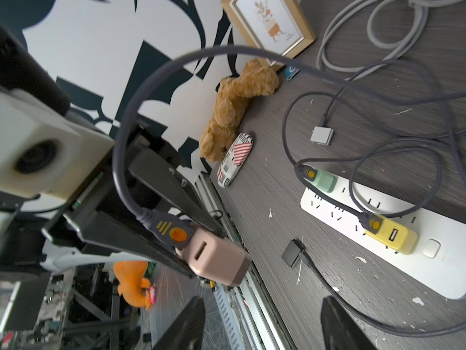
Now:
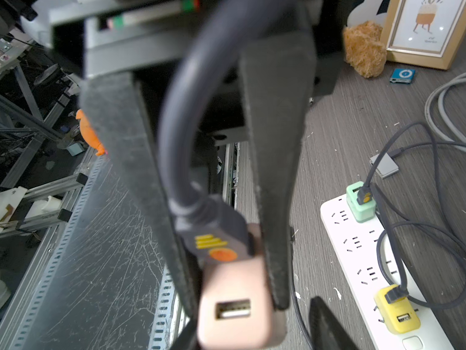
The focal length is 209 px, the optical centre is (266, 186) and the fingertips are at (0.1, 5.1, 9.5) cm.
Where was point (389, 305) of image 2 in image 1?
[378, 235]
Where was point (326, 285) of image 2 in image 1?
[349, 261]
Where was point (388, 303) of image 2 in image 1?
[376, 234]
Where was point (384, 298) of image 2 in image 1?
[372, 232]
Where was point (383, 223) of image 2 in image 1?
[348, 176]
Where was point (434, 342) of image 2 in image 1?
[446, 232]
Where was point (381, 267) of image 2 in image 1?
[364, 209]
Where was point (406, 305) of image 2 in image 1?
[388, 223]
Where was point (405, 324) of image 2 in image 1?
[398, 238]
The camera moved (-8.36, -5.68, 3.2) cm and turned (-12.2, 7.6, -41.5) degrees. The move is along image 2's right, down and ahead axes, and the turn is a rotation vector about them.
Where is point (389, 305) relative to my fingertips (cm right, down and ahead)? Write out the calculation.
Same point in image 1: (378, 235)
Lens distortion: small
Corrected for the turn = (378, 235) rotated by (12.2, -7.6, 41.5) degrees = (303, 238)
Disparity in x = 303 − 389 = -86 px
Pixels from centre = 303 − 266 = 37 px
Depth = (focal length × move right − pixels from centre × move ahead) / disparity = (209 × (-8.36) − 37 × 3.2) / (-86) = (-1747.24 − 118.4) / (-86) = -1865.64 / (-86) = 21.7 cm
Right of the camera ≈ 12.8 cm
Down from the camera ≈ 11.5 cm
From the fingertips = (right, down, depth) − fingertips = (12.8, 11.5, 21.7) − (0.1, 5.1, 9.5) = (12.7, 6.4, 12.2) cm
Would the fingertips close on that exact spot? no
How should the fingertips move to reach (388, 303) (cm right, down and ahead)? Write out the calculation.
Same point in image 1: (376, 234)
Lens distortion: small
Corrected for the turn = (376, 234) rotated by (12.2, -7.6, 41.5) degrees = (302, 236)
Disparity in x = 302 − 388 = -86 px
Pixels from centre = 302 − 266 = 36 px
Depth = (focal length × move right − pixels from centre × move ahead) / disparity = (209 × (-8.36) − 36 × 3.2) / (-86) = (-1747.24 − 115.2) / (-86) = -1862.44 / (-86) = 21.7 cm
Right of the camera ≈ 12.8 cm
Down from the camera ≈ 11.4 cm
From the fingertips = (right, down, depth) − fingertips = (12.8, 11.4, 21.7) − (0.1, 5.1, 9.5) = (12.7, 6.3, 12.2) cm
Would the fingertips close on that exact spot? no
